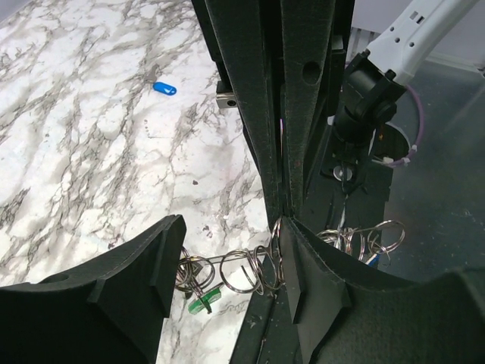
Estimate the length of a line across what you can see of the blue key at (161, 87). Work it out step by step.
Actual size ≈ 4.9 cm
Endpoints: (153, 84), (176, 93)
Size in the image = √((176 − 153)² + (93 − 84)²) = 25 px
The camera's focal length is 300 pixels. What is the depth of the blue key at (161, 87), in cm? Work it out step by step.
Distance from the camera = focal length × actual size ÷ size in the image = 300 × 4.9 ÷ 25 = 58.8 cm
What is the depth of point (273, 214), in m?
0.15
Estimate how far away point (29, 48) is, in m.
0.61
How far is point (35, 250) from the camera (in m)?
0.41
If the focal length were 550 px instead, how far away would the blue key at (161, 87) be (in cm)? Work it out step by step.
Distance from the camera = focal length × actual size ÷ size in the image = 550 × 4.9 ÷ 25 = 107.8 cm
